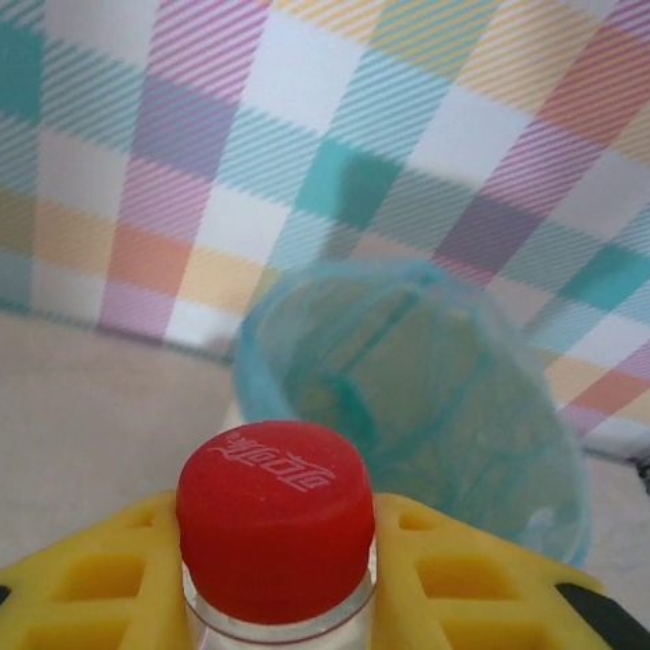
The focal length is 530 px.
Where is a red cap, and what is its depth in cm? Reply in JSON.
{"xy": [274, 497], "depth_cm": 7.2}
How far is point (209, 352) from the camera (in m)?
0.745
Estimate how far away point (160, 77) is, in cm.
47.7
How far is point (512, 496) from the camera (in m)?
0.418
